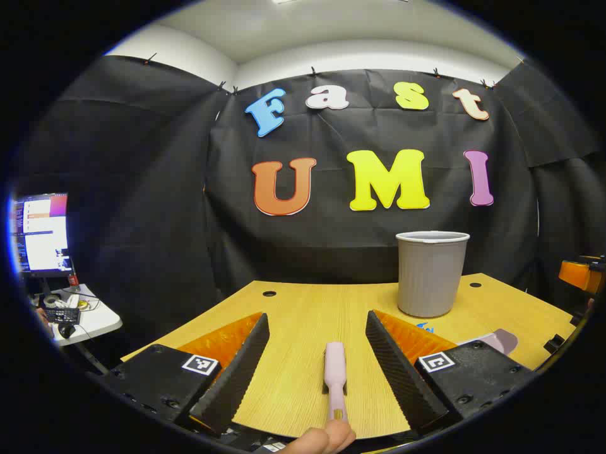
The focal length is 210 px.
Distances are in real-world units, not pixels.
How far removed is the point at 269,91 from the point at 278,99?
134 mm

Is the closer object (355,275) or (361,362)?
(361,362)

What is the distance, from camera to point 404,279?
16.22 inches

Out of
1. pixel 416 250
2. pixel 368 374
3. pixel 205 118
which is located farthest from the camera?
pixel 205 118

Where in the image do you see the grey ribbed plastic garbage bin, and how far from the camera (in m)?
[430,272], 0.354 m

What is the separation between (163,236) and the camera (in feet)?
2.11

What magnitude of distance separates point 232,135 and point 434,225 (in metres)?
0.98

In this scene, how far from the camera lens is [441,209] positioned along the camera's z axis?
601mm

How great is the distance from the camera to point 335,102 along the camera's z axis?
0.76 metres

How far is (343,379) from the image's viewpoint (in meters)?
0.19

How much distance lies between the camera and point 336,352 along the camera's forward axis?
0.830 feet

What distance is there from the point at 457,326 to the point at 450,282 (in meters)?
0.12

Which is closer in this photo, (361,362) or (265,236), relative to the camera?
(361,362)

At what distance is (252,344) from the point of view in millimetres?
98

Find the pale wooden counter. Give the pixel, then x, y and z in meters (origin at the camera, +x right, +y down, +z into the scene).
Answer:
(297, 309), at (-0.020, 0.249, 0.492)

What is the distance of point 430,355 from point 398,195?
0.68m

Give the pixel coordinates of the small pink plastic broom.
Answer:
[335,378]

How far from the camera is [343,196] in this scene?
68.8 cm

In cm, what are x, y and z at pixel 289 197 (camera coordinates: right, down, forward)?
(-5.1, -12.3, 73.3)

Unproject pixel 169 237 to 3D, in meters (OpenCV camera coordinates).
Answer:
(-0.533, 0.045, 0.665)
